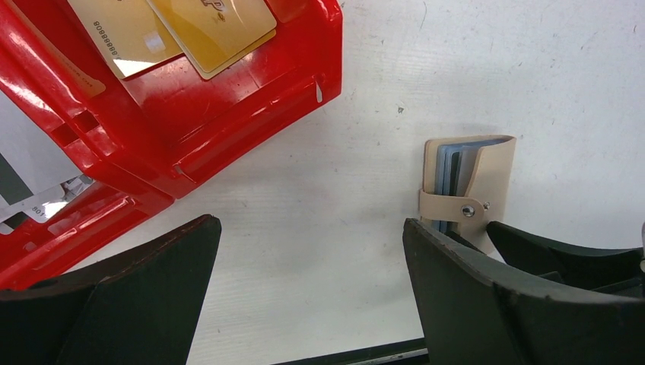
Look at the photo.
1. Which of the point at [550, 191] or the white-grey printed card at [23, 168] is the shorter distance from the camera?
white-grey printed card at [23, 168]
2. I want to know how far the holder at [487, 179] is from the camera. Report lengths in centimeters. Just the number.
26.4
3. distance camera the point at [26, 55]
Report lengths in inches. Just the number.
4.6
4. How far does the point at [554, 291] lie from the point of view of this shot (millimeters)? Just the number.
69
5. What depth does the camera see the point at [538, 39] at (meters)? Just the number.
0.279
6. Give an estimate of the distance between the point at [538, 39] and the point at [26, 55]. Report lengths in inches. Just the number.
13.6
